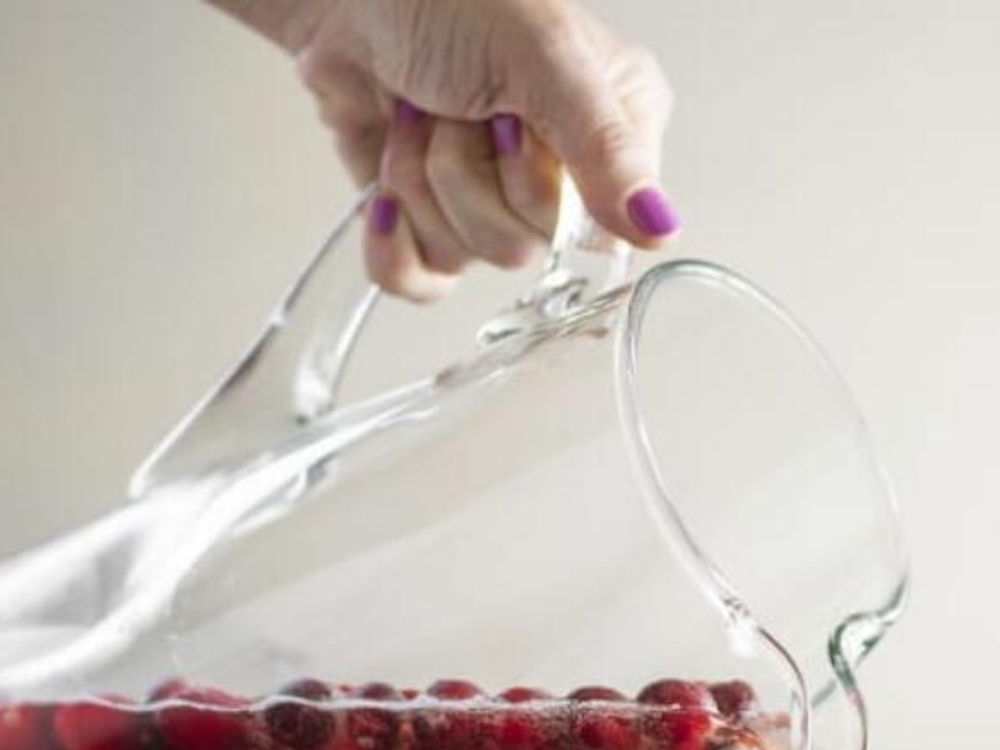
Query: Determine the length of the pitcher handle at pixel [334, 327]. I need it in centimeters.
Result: 14.5cm
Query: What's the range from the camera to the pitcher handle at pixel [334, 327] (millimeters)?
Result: 1106mm
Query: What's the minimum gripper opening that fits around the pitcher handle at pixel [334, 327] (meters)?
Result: 0.028m
